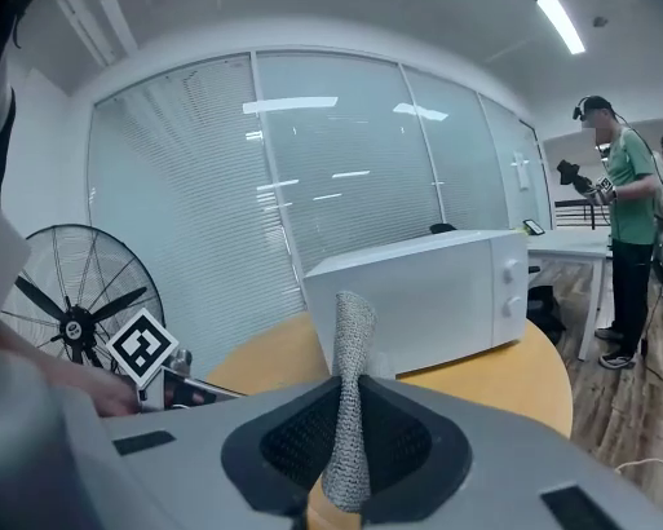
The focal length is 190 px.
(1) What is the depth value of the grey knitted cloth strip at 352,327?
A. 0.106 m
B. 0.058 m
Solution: A
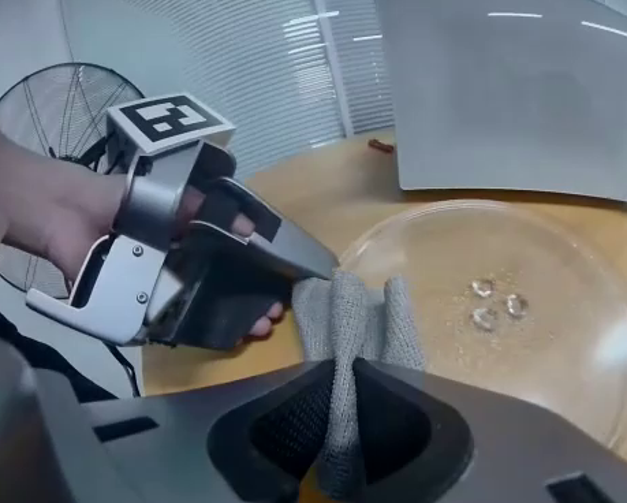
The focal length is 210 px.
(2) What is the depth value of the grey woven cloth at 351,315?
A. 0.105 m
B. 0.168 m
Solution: A
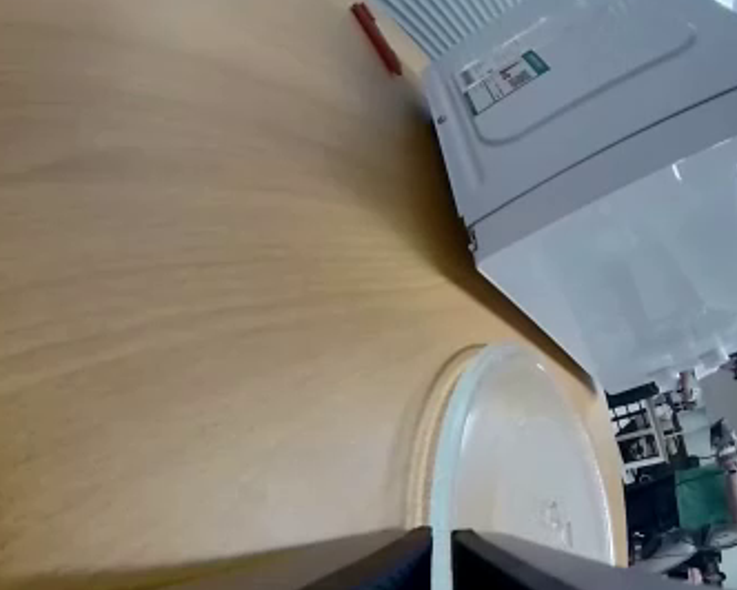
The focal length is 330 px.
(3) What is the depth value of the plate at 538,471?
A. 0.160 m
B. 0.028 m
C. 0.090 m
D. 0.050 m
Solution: A
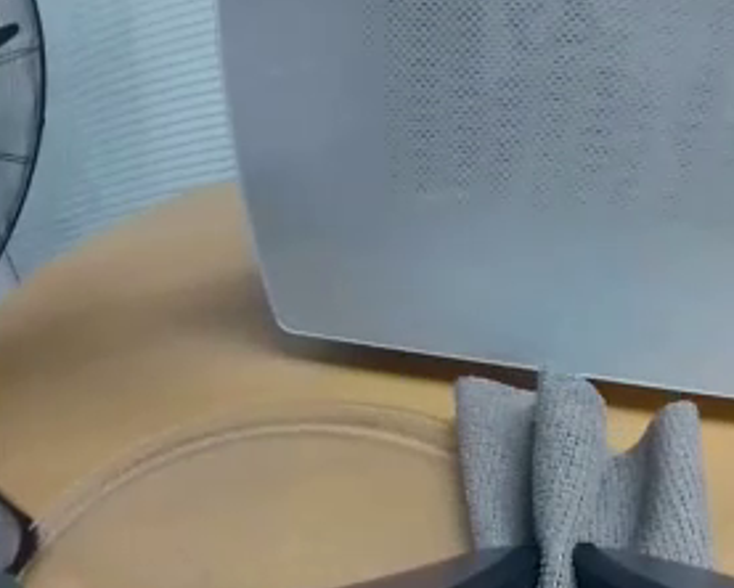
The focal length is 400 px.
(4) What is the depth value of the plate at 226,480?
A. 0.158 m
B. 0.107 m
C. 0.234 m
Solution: A
